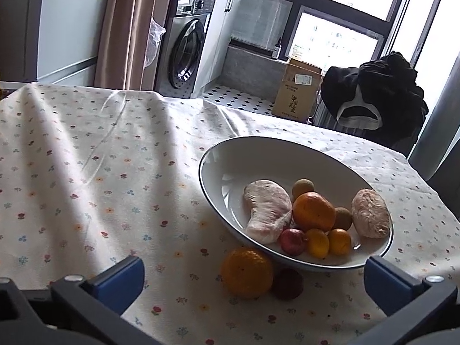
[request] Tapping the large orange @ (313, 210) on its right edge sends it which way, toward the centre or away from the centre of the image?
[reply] Toward the centre.
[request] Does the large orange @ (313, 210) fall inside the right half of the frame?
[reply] Yes.
